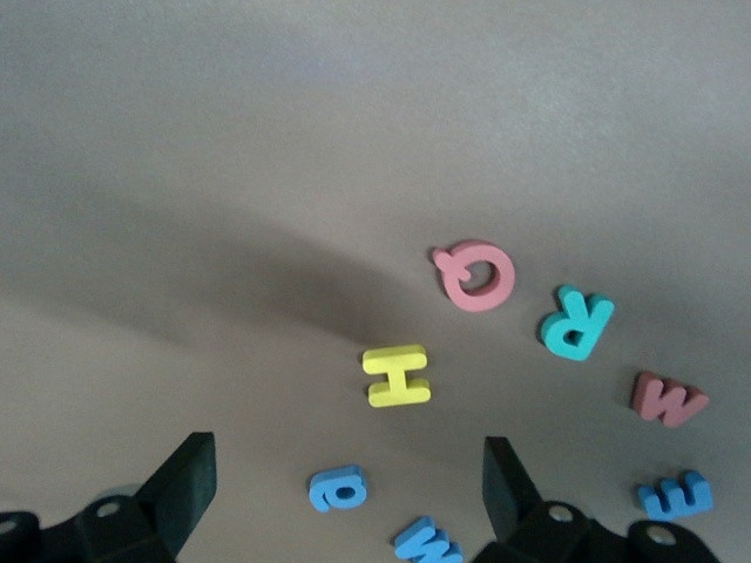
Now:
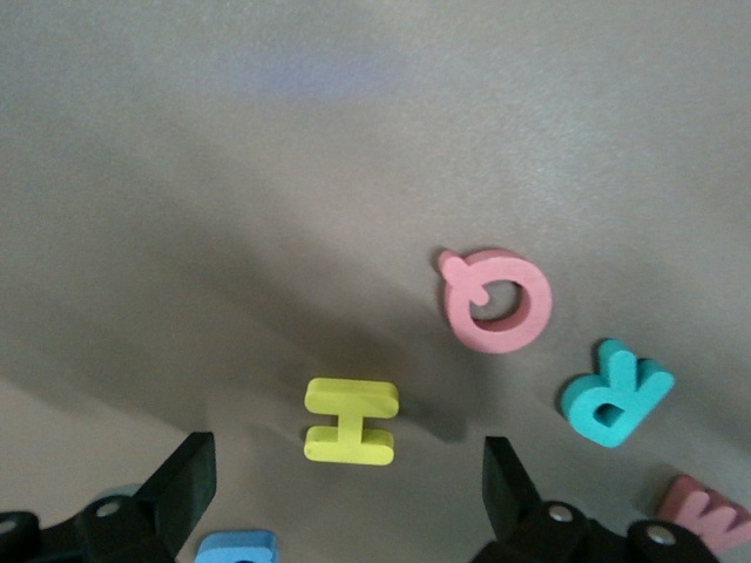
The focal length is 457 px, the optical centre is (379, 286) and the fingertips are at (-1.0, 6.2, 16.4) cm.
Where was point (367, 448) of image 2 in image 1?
[411, 392]
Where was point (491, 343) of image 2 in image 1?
[480, 304]
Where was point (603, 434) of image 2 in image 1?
[574, 352]
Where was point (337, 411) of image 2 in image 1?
[386, 369]
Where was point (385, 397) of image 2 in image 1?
[416, 354]
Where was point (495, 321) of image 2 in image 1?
[480, 288]
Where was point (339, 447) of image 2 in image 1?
[392, 394]
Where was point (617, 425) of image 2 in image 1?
[582, 343]
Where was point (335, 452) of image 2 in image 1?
[389, 398]
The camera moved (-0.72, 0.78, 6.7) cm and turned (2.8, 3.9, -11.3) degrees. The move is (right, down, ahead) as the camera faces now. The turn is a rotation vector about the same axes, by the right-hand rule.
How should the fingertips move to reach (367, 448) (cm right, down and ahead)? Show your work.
Match in image 1: (411, 392)
Lens distortion: small
Corrected for the turn = (411, 392) rotated by (-2.8, -3.9, 11.3) degrees = (356, 417)
Parallax in y = 417 - 448 = -31 px
Pixels from centre = 417 - 286 = 131 px
Depth = (focal length * move down - pixels from centre * move ahead) / parallax = (457 * 0.78 - 131 * 6.7) / (-31) = (356.46 - 877.7) / (-31) = -521.24 / (-31) = 16.8 cm
Right of the camera = (x - centre x) * depth / focal length = (367 - 379) * 16.8 / 457 = -0.4 cm
Down from the camera = (y - centre y) * depth / focal length = (448 - 286) * 16.8 / 457 = 6.0 cm
Offset = (right, down, depth) - fingertips = (-0.4, 6.0, 16.8) - (-1.0, 6.2, 16.4) = (0.6, -0.2, 0.4) cm
Between the fingers? yes
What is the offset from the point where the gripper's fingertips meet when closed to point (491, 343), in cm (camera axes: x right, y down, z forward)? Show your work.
Match in image 1: (480, 304)
Lens distortion: small
Corrected for the turn = (480, 304) rotated by (-2.8, -3.9, 11.3) degrees = (441, 342)
Parallax in x = 441 - 491 = -50 px
Pixels from centre = 441 - 379 = 62 px
Depth = (focal length * move right - pixels from centre * move ahead) / parallax = (457 * (-0.72) - 62 * 6.7) / (-50) = (-329.04 - 415.4) / (-50) = -744.44 / (-50) = 14.9 cm
Right of the camera = (x - centre x) * depth / focal length = (491 - 379) * 14.9 / 457 = 3.7 cm
Down from the camera = (y - centre y) * depth / focal length = (343 - 286) * 14.9 / 457 = 1.9 cm
Offset = (right, down, depth) - fingertips = (3.7, 1.9, 14.9) - (-1.0, 6.2, 16.4) = (4.7, -4.3, -1.5) cm
Between the fingers? no
